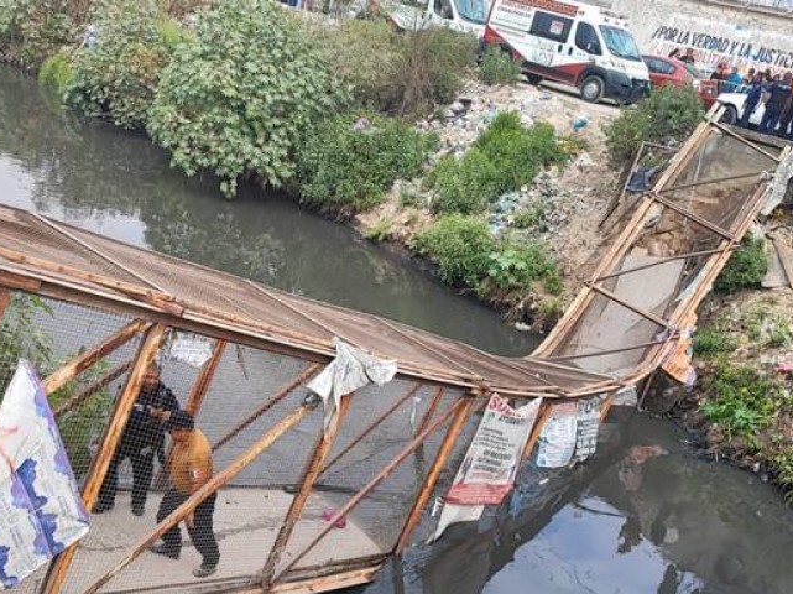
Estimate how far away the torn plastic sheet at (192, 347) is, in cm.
452.0
